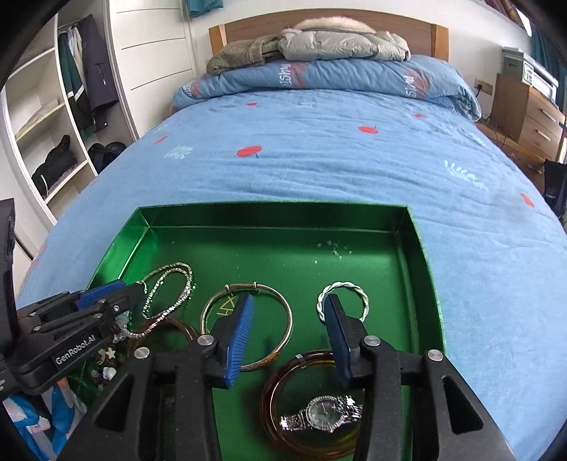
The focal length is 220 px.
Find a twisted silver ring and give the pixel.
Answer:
[346, 287]

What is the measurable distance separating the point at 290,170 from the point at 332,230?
5.20 inches

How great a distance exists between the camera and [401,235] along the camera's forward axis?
182 millimetres

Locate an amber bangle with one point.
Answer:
(276, 387)

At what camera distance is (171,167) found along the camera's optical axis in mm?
355

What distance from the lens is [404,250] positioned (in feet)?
0.574

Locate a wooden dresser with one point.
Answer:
(528,117)

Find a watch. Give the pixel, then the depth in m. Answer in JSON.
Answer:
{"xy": [324, 413], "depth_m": 0.096}

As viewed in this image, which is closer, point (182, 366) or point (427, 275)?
point (182, 366)

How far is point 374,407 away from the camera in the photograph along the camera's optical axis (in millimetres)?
46

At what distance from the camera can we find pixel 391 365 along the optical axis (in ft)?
0.204

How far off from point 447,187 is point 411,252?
183mm

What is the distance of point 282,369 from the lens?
0.380 feet

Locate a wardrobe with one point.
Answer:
(53,117)

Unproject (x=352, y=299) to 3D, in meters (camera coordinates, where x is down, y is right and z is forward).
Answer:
(0.044, 0.048, 0.157)

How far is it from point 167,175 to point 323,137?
292 mm

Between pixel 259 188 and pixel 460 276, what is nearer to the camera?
pixel 460 276

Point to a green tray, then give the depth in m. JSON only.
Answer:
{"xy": [273, 209], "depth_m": 0.199}

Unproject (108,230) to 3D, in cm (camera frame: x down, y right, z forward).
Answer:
(-1.8, -28.0, 25.4)

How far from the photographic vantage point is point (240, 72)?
2.533ft

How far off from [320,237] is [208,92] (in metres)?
1.054

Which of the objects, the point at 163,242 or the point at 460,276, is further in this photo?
the point at 163,242

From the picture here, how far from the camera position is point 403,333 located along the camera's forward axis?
133mm
